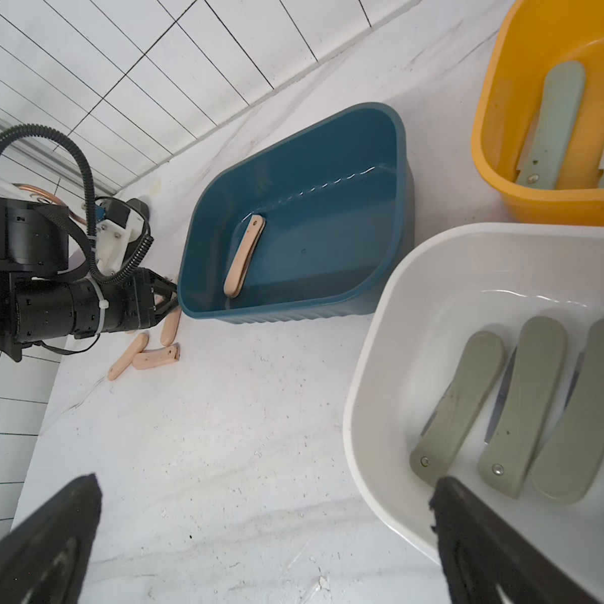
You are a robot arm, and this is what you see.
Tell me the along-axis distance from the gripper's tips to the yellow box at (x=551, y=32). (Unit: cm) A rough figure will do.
22 centimetres.

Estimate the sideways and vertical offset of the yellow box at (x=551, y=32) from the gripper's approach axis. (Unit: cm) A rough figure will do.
Right: 19 centimetres; up: 14 centimetres.

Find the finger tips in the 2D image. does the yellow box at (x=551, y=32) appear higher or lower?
Higher.

